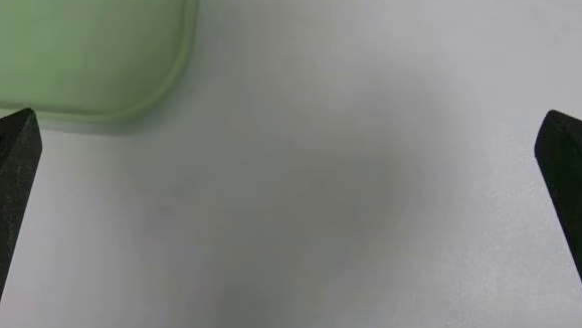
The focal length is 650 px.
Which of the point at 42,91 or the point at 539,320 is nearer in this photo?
the point at 539,320

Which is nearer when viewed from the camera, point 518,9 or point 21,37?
point 518,9

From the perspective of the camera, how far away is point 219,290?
0.798 ft

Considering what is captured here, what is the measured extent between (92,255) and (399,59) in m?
0.139

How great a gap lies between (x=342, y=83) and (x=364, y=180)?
3.7 centimetres

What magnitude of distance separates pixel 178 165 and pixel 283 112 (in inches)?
1.79

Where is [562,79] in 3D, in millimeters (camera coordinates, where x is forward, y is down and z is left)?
(236, -29, -94)

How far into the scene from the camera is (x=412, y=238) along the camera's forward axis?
237 mm

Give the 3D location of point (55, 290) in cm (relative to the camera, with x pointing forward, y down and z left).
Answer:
(25.1, 5.0, 9.4)

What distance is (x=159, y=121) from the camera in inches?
9.96

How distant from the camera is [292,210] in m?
0.243

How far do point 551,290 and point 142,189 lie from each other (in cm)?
15.1

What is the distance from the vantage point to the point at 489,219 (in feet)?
0.769

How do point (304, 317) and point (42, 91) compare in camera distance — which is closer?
point (304, 317)

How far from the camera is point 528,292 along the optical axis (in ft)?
0.755

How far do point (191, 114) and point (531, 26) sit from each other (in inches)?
5.03

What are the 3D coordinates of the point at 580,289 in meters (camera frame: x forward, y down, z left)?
(0.228, 0.042, -0.096)

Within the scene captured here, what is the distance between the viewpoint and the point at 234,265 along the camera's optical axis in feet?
0.799

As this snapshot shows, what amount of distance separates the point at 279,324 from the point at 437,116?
9.4 centimetres

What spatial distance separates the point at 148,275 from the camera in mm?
247

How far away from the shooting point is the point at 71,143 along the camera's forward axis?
0.842ft
